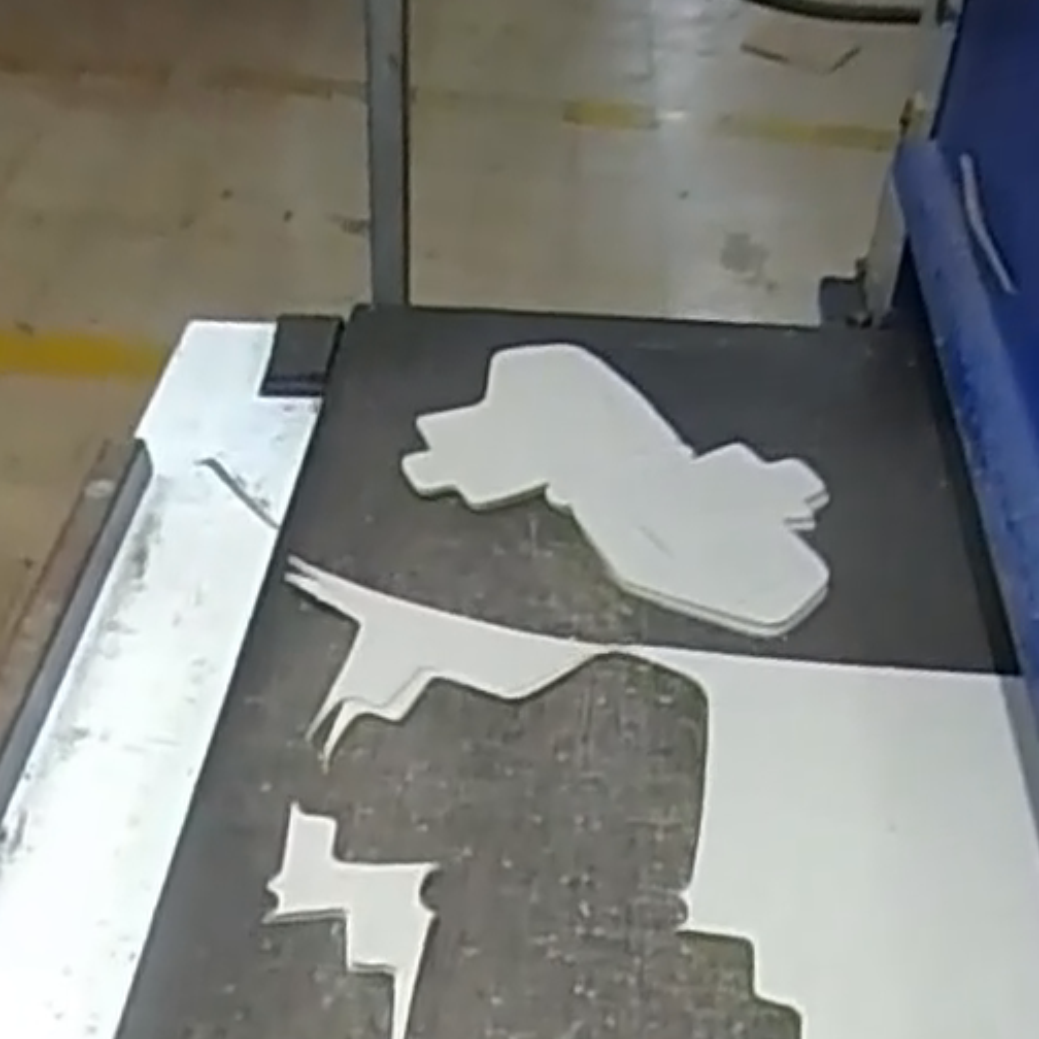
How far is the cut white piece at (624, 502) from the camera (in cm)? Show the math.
Endpoints: (418, 418), (819, 605)
Real size ≈ 26.9 cm
Apparent size = sqrt((819 - 418)^2 + (605 - 418)^2) = 442 px
Focal length ≈ 1450 px
Depth = focal length * real size / apparent size = 1450 * 26.9 / 442 = 88.2 cm
